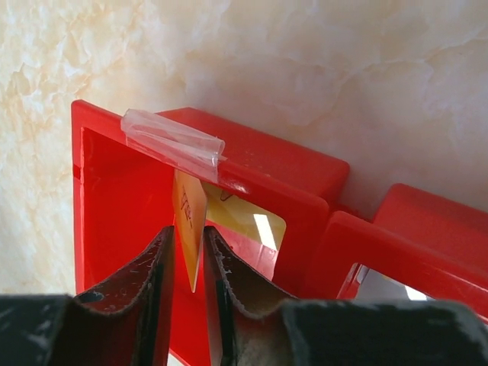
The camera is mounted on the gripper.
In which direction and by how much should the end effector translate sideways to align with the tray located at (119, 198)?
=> 40 mm to the left.
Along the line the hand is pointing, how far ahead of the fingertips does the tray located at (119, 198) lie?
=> 34 mm.
